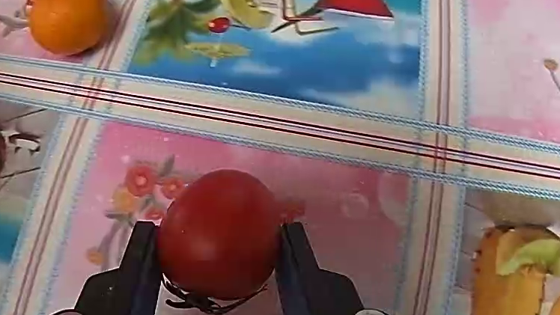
[request] Tell me how wide the red tomato at (217,235) is. In inches, please. Format: JSON
[reply] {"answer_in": 1.1}
[request] How far into the scene is the red tomato at (217,235), counting from the camera in inches? Format: JSON
[reply] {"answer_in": 4.1}
[request] Where along the depth axis is the orange at (72,15), counting from the camera in inches? Format: JSON
[reply] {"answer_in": 7.2}
